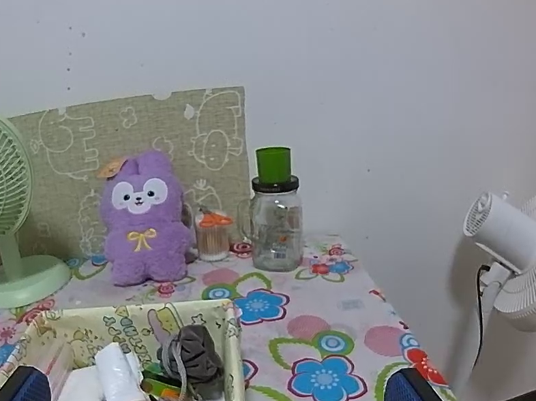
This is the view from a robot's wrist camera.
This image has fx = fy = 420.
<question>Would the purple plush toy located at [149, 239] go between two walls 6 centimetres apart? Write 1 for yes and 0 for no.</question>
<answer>0</answer>
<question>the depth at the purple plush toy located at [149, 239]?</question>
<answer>63.0 centimetres</answer>
